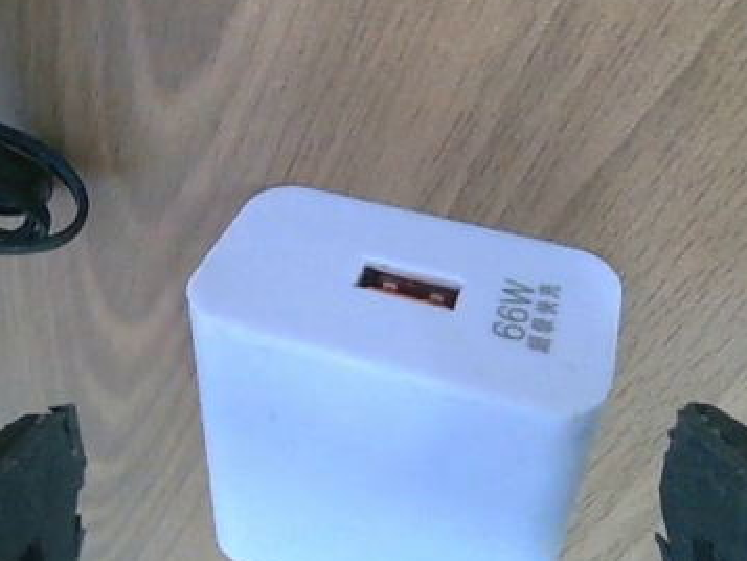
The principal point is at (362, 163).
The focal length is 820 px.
Give the white charger's location relative to the fingertip point as (x, y, z) in metres; axes follow the camera with x forward, y left, z up.
(-0.005, -0.004, 0.012)
